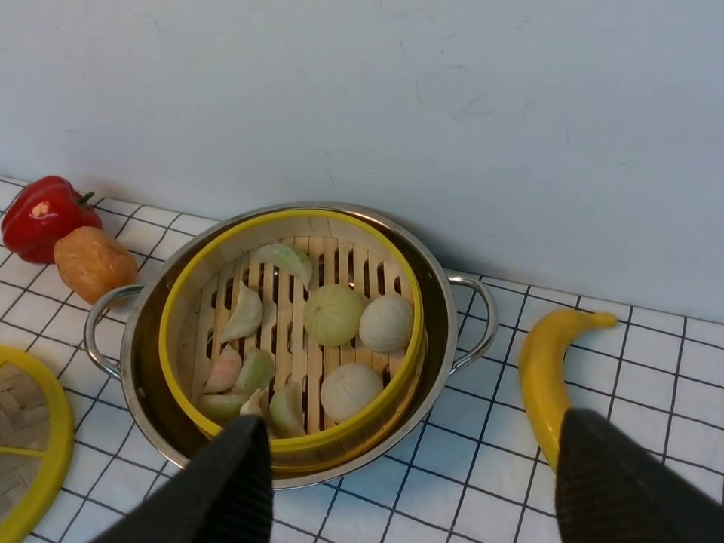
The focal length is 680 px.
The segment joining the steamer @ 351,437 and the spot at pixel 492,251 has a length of 245 mm.
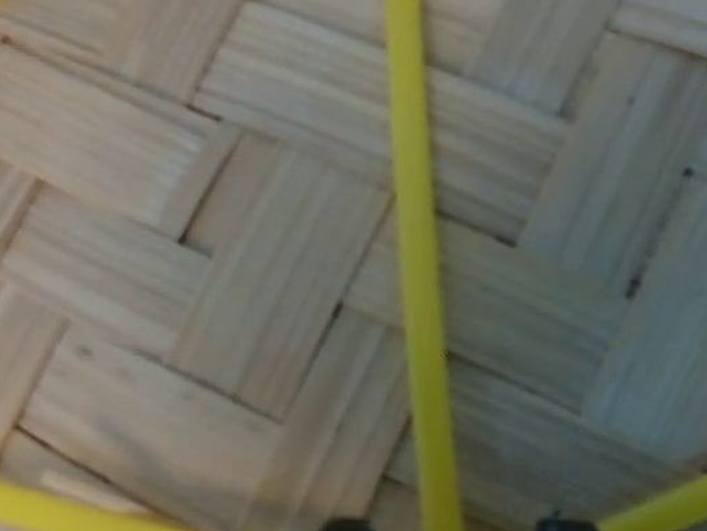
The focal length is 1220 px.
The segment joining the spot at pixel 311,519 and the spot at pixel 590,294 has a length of 39 mm.
